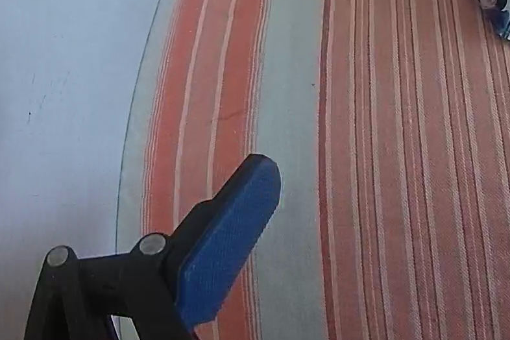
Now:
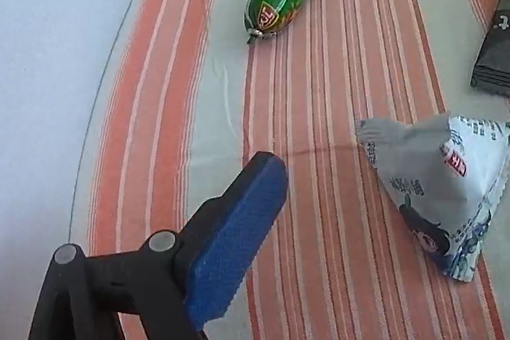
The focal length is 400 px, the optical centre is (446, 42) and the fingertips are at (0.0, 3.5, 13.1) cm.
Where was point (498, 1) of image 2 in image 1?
out of view
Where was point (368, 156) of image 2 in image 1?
out of view
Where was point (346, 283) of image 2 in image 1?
[412, 40]
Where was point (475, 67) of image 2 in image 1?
out of view
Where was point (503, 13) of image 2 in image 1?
out of view
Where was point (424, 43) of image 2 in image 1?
out of view
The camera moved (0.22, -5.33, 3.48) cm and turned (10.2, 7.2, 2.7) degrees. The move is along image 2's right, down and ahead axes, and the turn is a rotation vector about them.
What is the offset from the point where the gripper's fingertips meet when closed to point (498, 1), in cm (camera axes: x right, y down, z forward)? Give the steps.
In image 1: out of view, so can't triangulate
Depth by eye ≈ 18.7 cm
Right of the camera = (x - centre x) · depth / focal length = (498 - 446) · 18.7 / 400 = 2.4 cm
Down from the camera = (y - centre y) · depth / focal length = (1 - 42) · 18.7 / 400 = -1.9 cm
Offset = (right, down, depth) - fingertips = (2.4, -1.9, 18.7) - (0.0, 3.5, 13.1) = (2.4, -5.4, 5.6) cm
Is that point where the fingertips would close? no
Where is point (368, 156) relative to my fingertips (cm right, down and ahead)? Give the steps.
In image 1: out of view, so can't triangulate
Depth by eye ≈ 13.7 cm
Right of the camera ≈ -2.8 cm
Down from the camera ≈ 4.1 cm
Offset = (right, down, depth) - fingertips = (-2.8, 4.1, 13.7) - (0.0, 3.5, 13.1) = (-2.8, 0.6, 0.6) cm
Is that point where the fingertips would close? maybe
